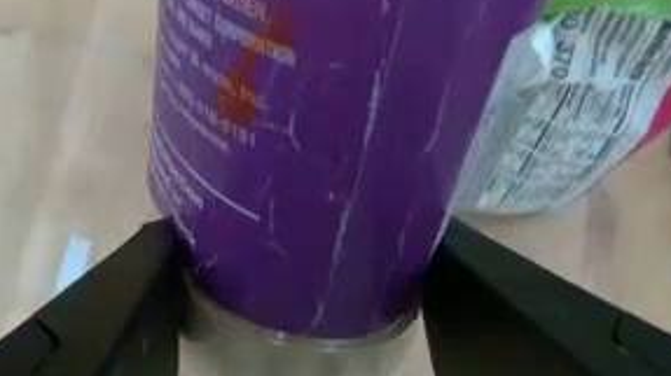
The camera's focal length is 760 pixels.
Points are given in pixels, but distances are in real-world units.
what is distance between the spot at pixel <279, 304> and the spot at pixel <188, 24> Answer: 0.035 m.
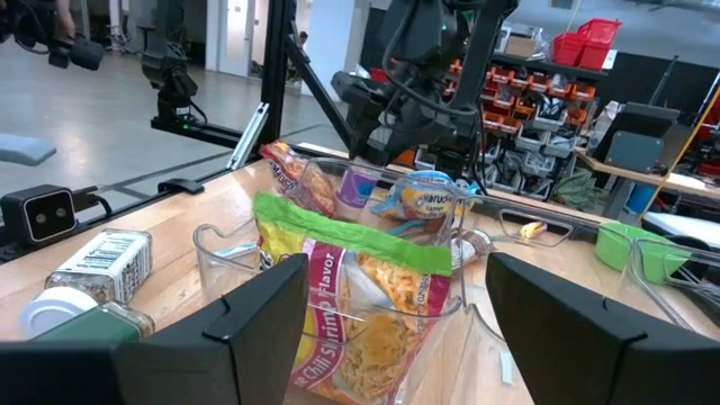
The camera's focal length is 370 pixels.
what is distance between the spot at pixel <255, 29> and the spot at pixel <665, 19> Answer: 4.984 m.
